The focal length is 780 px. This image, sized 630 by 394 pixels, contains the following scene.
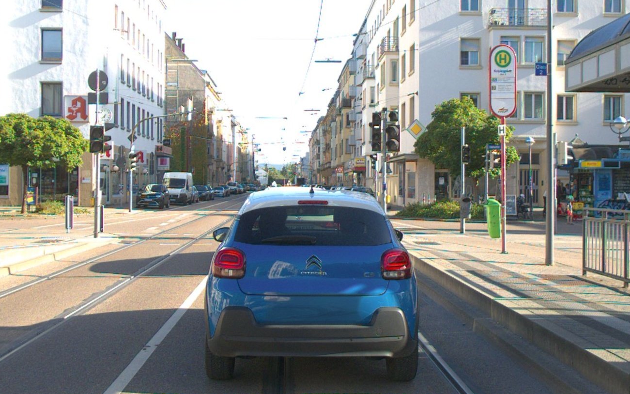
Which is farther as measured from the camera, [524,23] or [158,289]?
[524,23]

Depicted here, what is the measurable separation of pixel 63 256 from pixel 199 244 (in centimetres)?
499

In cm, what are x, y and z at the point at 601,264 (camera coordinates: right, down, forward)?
(400, 90, 1096)

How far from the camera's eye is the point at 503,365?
681 centimetres

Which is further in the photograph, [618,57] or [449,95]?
[449,95]

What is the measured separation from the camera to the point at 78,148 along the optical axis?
1572 inches

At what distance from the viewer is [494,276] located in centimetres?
1047

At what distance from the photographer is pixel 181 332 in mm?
8139

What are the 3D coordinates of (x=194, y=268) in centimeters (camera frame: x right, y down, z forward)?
(-219, 125, 1429)

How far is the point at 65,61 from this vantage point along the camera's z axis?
47.5 meters

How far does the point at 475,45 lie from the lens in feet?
160

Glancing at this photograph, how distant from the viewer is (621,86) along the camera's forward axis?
332 inches

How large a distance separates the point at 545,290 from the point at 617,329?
2757mm

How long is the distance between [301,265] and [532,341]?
2.57 m

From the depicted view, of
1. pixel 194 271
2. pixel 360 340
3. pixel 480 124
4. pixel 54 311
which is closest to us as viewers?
pixel 360 340

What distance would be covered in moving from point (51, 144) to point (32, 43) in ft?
42.8

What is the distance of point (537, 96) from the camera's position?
48.3m

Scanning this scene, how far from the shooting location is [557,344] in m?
6.65

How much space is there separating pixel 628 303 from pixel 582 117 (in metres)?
42.9

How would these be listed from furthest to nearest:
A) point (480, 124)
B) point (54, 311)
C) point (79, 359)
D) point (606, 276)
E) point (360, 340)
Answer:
point (480, 124), point (606, 276), point (54, 311), point (79, 359), point (360, 340)

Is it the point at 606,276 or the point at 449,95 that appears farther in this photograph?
the point at 449,95

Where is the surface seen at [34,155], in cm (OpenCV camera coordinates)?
(-1366, -194, 3799)

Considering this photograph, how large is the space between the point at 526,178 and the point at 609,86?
138 ft
